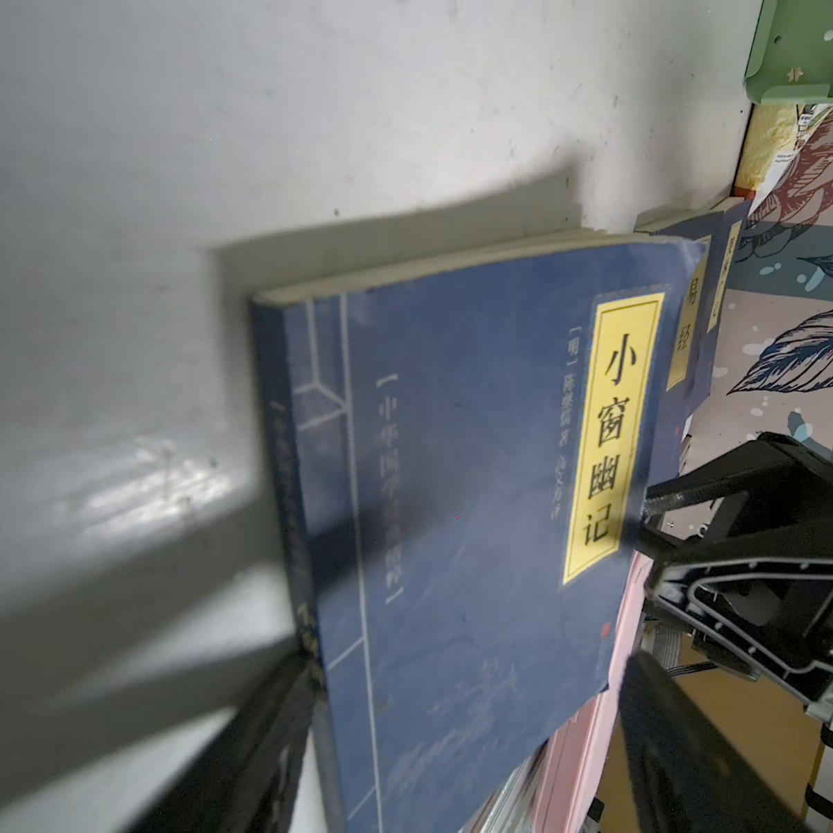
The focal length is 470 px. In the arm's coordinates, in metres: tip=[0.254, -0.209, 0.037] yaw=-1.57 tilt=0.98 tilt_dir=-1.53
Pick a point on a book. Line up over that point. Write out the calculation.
Book: pixel (448, 518)
Where the gripper would land: (394, 636)
Gap right in the picture: about 0.016 m
Gap up in the picture: about 0.020 m
Picture right, in the arm's axes = (cos(yaw), sin(yaw)) = (cos(-1.57), sin(-1.57)) = (0.001, -1.000)
Picture up, in the arm's axes = (-sin(yaw), cos(yaw)) = (1.000, 0.001)
Move = gap right * picture right + gap up * picture up = 0.016 * (0.001, -1.000) + 0.020 * (1.000, 0.001) = (0.020, -0.016) m
New position = tip + move = (0.254, -0.209) + (0.020, -0.016) = (0.274, -0.225) m
Length of the move = sqrt(0.020^2 + (-0.016)^2) = 0.026 m
Lined up to begin with (within 0.02 m)? 0.026 >= 0.02, so no
